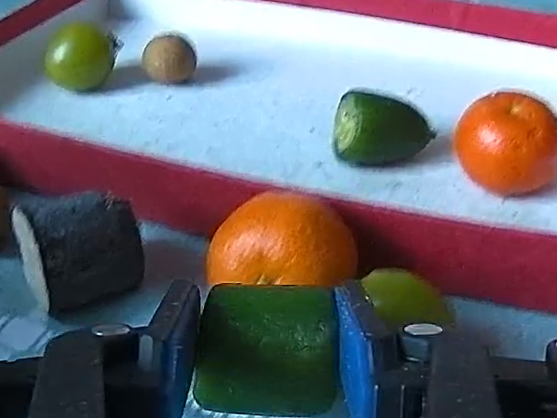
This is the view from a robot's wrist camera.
As far as I can tell, the orange at [279, 235] is 186 mm from the camera.
Between the red box at [476, 251] and the green fruit at [377, 129], the one lying at greater depth is the green fruit.
The width of the green fruit at [377, 129] is 28 mm.
At full length, the green fruit at [377, 129] measures close to 41 mm.
As the crow flies, the orange at [279, 235] to the red box at [476, 251] is 61 mm.
